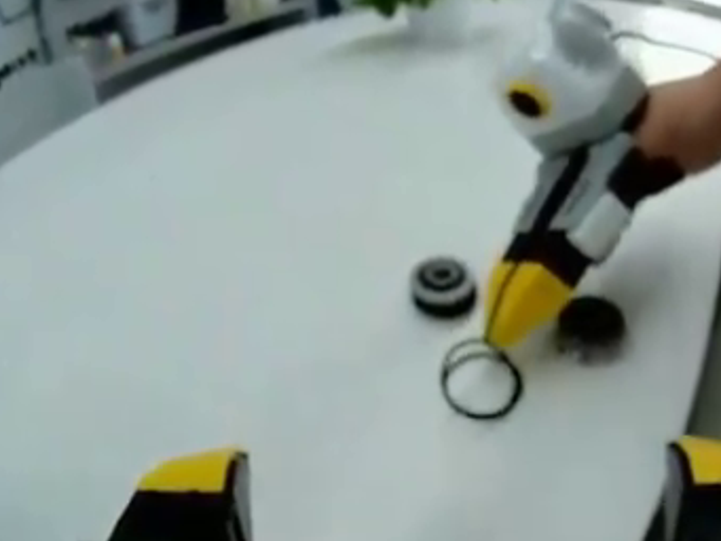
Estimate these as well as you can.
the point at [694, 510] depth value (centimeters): 6.1
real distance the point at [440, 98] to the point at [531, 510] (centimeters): 52.7
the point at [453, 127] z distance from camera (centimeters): 49.1
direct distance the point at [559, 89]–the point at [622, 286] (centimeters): 14.7
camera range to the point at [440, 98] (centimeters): 57.2
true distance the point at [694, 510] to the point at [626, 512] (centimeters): 13.5
